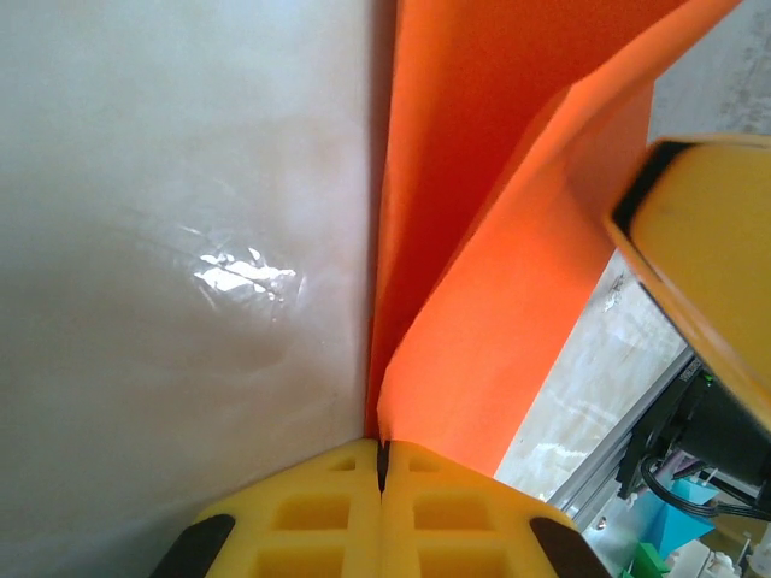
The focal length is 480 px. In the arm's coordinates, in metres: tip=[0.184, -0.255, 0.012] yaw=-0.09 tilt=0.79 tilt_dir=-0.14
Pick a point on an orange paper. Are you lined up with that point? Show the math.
Orange paper: at (482, 241)
Where the gripper would land if it went straight down: (374, 460)
Gap right in the picture: about 0.028 m
Gap up in the picture: about 0.040 m
Picture right, in the arm's axes = (cos(yaw), sin(yaw)) = (cos(-0.09), sin(-0.09)) = (0.996, -0.090)
Picture up, in the arm's axes = (-sin(yaw), cos(yaw)) = (0.090, 0.996)
Move = gap right * picture right + gap up * picture up = 0.028 * (0.996, -0.090) + 0.040 * (0.090, 0.996) = (0.031, 0.037) m
New position = tip + move = (0.184, -0.255) + (0.031, 0.037) = (0.215, -0.218) m
Length of the move = sqrt(0.031^2 + 0.037^2) = 0.048 m
Lined up (within 0.02 m)? 0.048 >= 0.02, so no
